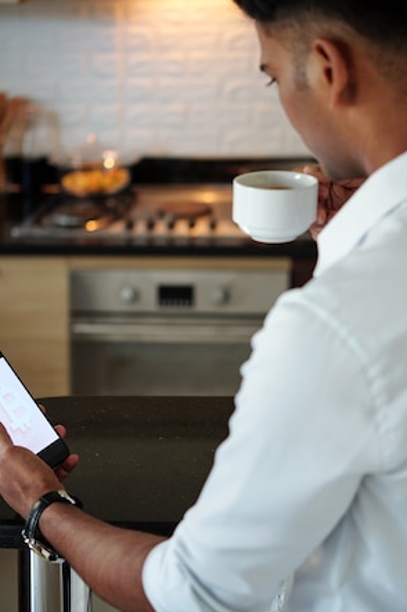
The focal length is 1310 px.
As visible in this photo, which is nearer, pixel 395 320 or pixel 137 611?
pixel 395 320

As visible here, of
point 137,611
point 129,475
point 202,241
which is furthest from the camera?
point 202,241

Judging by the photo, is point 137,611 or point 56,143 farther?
point 56,143

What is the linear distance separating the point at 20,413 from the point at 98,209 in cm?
228

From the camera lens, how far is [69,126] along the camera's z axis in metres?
4.25

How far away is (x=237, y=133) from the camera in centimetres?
423

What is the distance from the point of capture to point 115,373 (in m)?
3.80

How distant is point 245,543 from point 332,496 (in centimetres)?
9

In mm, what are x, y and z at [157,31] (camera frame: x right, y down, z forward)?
(-148, -880, 4160)

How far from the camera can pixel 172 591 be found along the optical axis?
1180 mm

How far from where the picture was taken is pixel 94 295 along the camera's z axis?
3.68m

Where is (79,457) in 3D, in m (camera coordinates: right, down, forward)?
(-0.17, 0.21, 1.77)

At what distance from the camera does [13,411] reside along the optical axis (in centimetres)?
168

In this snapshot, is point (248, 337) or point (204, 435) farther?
point (248, 337)

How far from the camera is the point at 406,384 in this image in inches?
41.6

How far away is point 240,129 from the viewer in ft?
13.9

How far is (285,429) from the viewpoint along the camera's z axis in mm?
1060

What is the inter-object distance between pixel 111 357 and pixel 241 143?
91cm

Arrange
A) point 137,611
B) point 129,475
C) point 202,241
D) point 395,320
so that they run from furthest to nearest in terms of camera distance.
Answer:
point 202,241
point 129,475
point 137,611
point 395,320

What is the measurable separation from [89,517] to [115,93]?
2.97m

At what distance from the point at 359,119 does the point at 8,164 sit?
3.22 metres

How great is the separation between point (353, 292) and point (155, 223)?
8.97 ft

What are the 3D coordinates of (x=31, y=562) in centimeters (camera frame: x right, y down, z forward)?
(-22, 32, 165)
